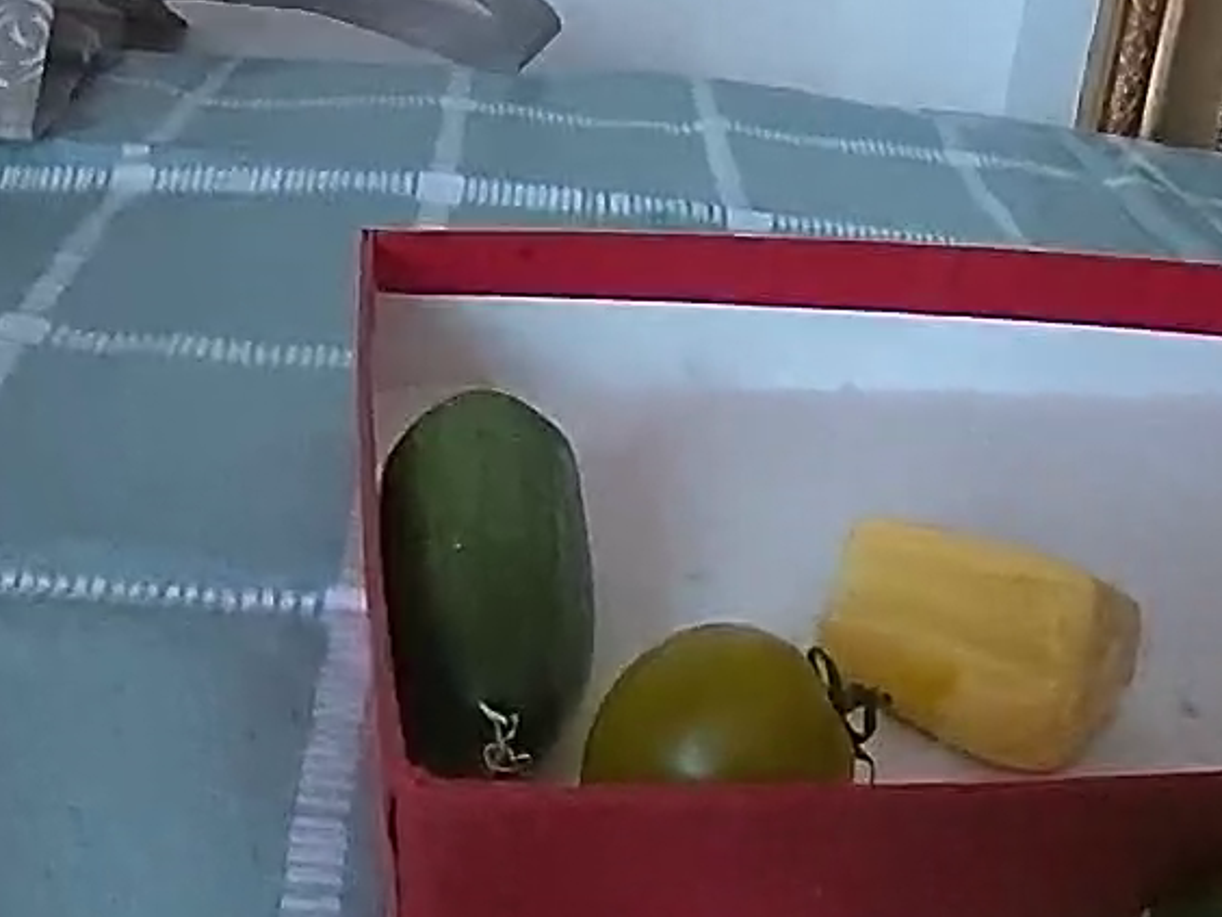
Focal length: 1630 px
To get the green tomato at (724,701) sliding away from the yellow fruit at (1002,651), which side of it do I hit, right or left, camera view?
right
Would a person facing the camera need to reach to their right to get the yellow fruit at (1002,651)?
no
